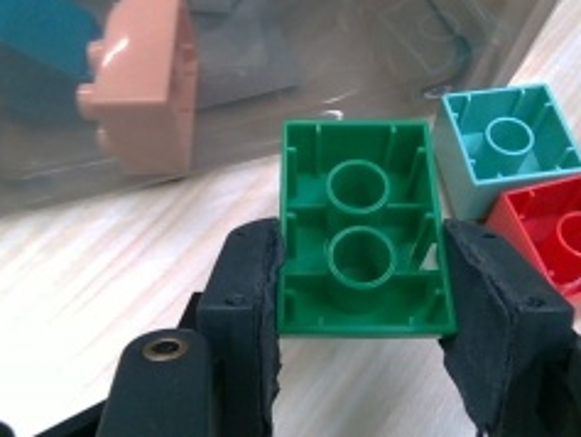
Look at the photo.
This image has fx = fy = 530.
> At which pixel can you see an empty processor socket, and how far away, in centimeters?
Not in the image.
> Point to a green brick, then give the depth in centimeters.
<364, 227>, 9.2 cm
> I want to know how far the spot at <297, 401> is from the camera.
13.3 cm.
